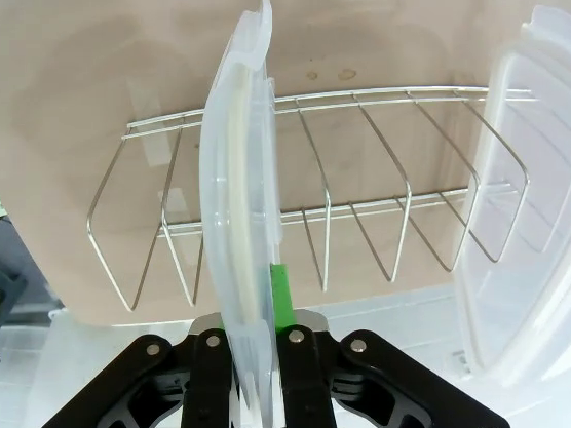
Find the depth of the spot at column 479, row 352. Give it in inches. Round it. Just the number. 8
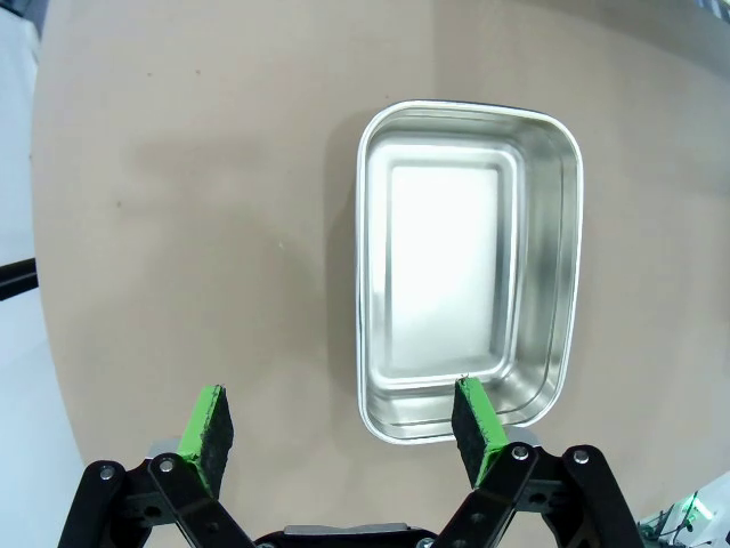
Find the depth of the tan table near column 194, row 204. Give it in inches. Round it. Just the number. 9
